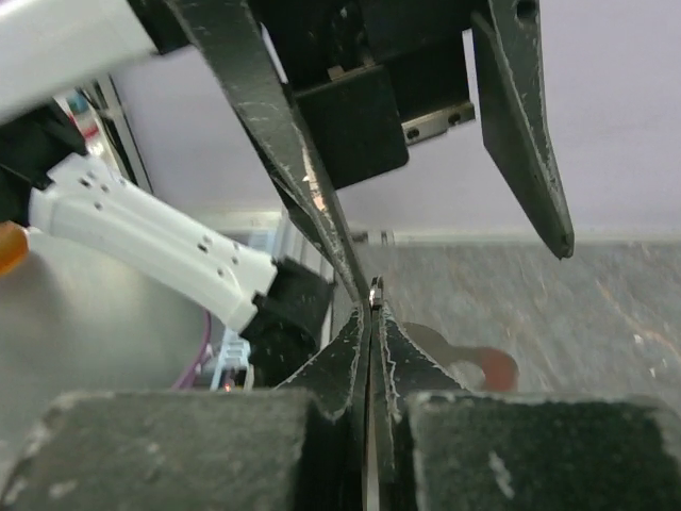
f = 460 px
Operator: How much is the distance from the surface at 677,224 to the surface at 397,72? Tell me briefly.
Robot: The distance is about 78.9 centimeters.
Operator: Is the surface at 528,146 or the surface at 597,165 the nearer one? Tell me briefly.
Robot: Closer: the surface at 528,146
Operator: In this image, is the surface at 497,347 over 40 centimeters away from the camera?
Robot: Yes
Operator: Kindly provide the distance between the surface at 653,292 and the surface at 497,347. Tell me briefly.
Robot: Around 25.2 centimeters, point to point.
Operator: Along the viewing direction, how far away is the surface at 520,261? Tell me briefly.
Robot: That's 64.7 centimeters.
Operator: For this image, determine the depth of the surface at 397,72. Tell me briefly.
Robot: Depth: 18.1 centimeters.
